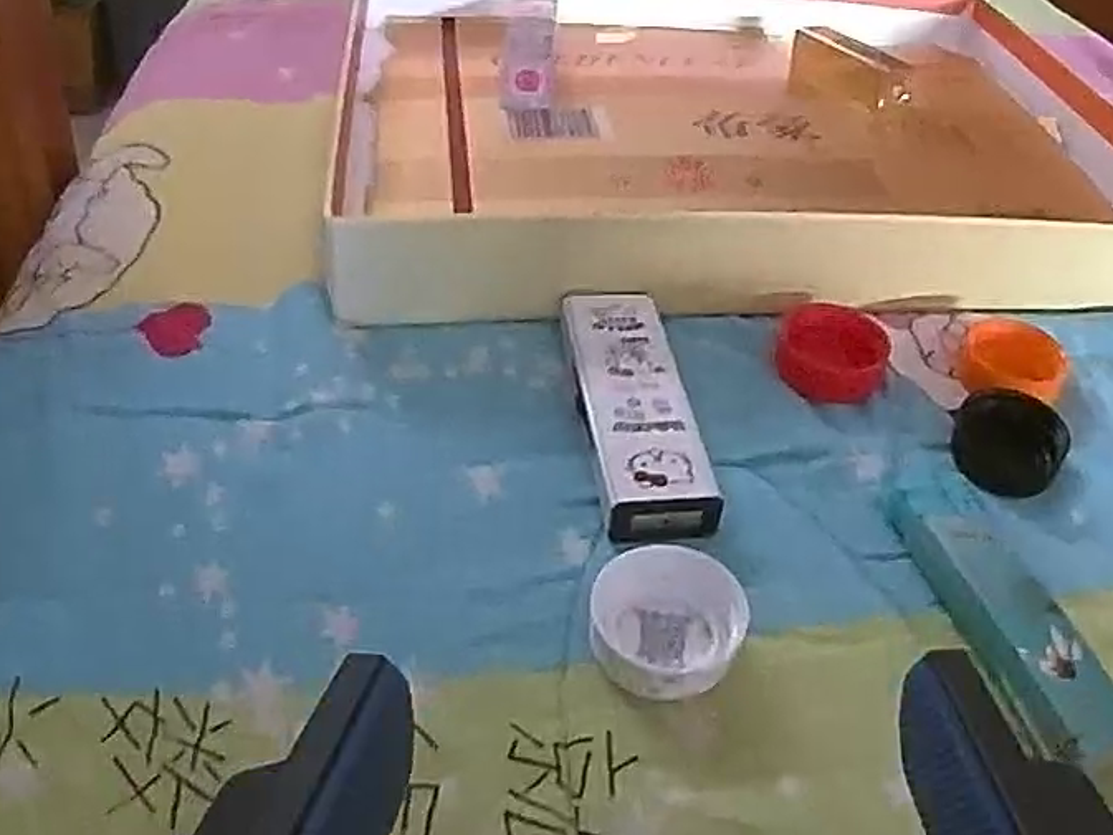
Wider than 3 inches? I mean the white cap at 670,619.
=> nope
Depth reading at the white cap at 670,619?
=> about 8 inches
